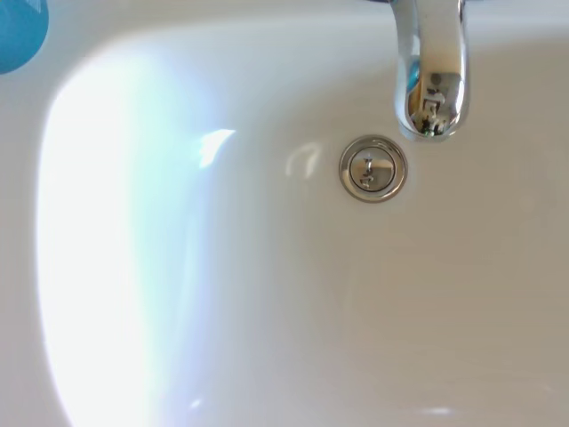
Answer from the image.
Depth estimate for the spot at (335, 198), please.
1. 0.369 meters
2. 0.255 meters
1
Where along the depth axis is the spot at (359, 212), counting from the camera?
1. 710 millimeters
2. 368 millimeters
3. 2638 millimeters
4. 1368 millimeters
2
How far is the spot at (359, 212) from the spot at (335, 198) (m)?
0.019 meters
